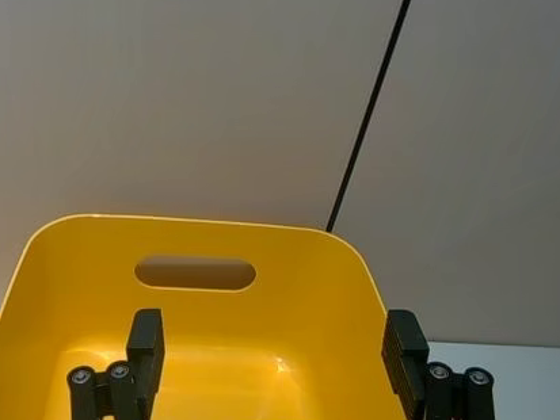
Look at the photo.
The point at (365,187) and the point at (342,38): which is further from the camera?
the point at (365,187)
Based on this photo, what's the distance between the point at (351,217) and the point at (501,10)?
roughly 147 millimetres
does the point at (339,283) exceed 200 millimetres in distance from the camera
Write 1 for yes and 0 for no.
1
